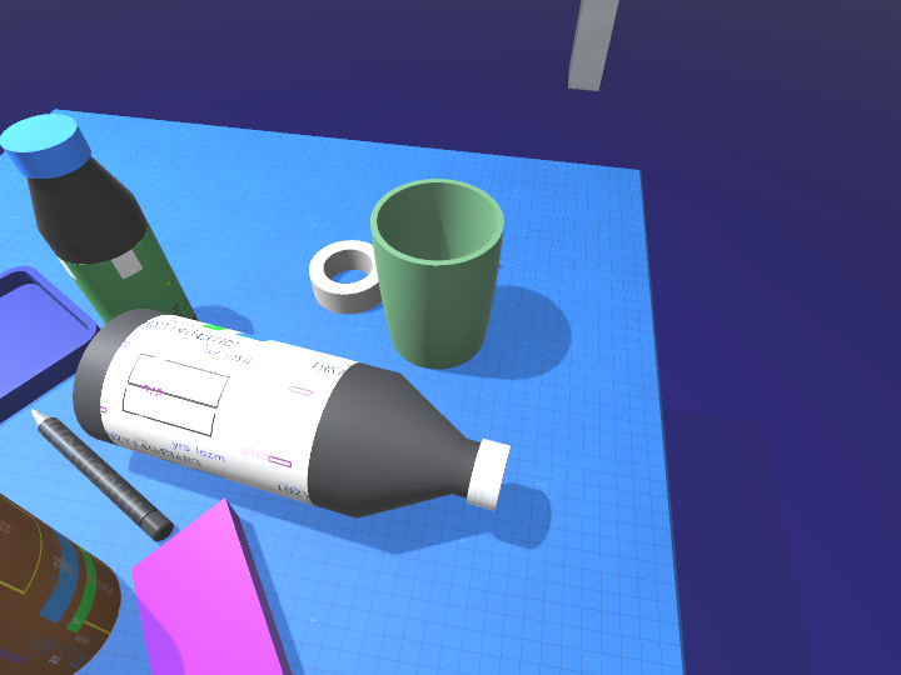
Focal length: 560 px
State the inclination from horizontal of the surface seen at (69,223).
71 degrees
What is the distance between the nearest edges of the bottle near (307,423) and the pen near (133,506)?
12 millimetres
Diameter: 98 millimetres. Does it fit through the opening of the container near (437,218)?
no
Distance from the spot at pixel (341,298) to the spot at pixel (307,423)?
130 millimetres
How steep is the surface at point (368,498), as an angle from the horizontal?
77 degrees
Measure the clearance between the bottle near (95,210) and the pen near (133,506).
49 millimetres
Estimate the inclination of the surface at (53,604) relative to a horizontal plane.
90 degrees
